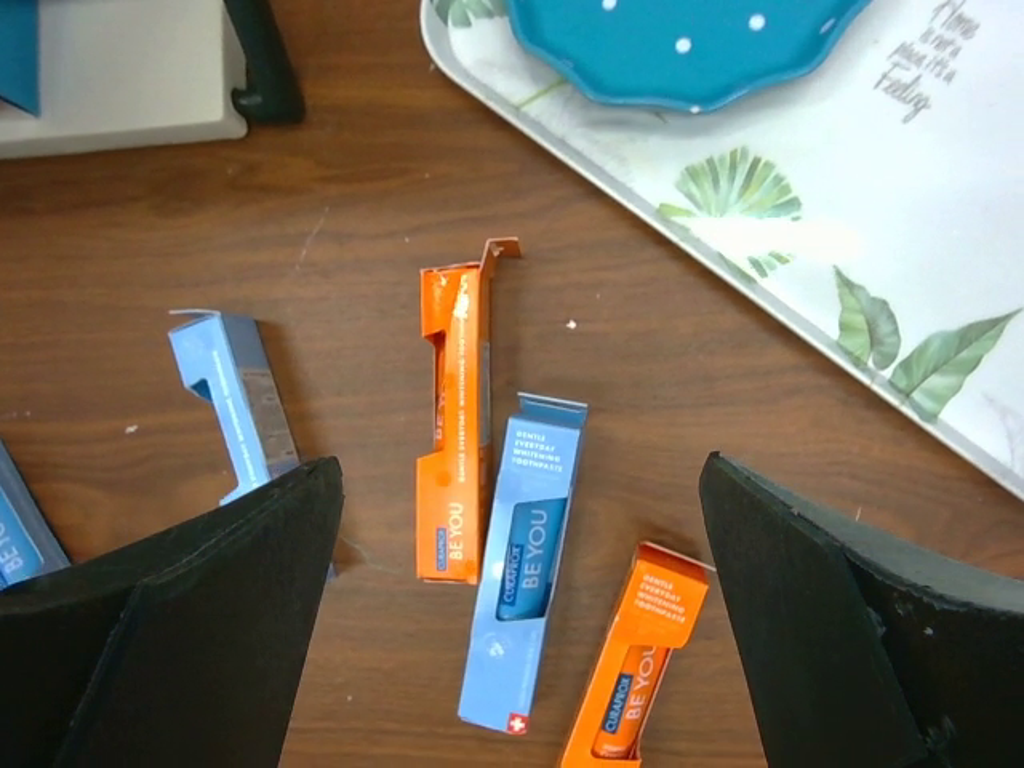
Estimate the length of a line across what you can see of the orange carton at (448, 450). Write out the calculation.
Real size: about 15.9 cm
Edge pixels: (433, 580), (470, 264)
Apparent size = sqrt((470 - 433)^2 + (580 - 264)^2) = 318 px
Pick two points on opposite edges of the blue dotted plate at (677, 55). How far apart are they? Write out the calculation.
Real size: about 13.6 cm
Edge pixels: (536, 56), (826, 56)
Apparent size = 826 - 536 = 290 px
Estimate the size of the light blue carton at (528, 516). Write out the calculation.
Real size: about 17.0 cm
Edge pixels: (491, 728), (550, 399)
Apparent size = sqrt((550 - 491)^2 + (728 - 399)^2) = 334 px
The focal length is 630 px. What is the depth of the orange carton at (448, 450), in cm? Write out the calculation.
Distance = focal length * real size / apparent size = 630 * 15.9 / 318 = 31.5 cm
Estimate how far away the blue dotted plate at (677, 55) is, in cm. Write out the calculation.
Distance = focal length * real size / apparent size = 630 * 13.6 / 290 = 29.5 cm
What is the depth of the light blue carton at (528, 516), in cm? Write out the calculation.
Distance = focal length * real size / apparent size = 630 * 17.0 / 334 = 32.1 cm
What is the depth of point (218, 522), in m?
0.10
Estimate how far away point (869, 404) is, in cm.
32.0
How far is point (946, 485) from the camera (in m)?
0.32
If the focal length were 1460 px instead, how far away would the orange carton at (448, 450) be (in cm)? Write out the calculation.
Distance = focal length * real size / apparent size = 1460 * 15.9 / 318 = 73.0 cm
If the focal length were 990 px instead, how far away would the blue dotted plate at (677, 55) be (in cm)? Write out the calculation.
Distance = focal length * real size / apparent size = 990 * 13.6 / 290 = 46.4 cm
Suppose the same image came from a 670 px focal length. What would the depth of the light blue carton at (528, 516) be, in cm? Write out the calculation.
Distance = focal length * real size / apparent size = 670 * 17.0 / 334 = 34.1 cm
